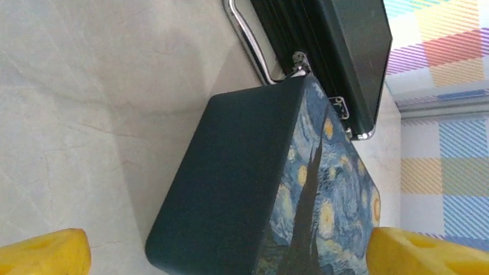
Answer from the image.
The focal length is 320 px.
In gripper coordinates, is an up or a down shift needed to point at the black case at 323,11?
It's up in the gripper's frame.

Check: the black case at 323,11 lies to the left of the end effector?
Nope

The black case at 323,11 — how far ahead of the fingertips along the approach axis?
The black case at 323,11 is 195 mm ahead.

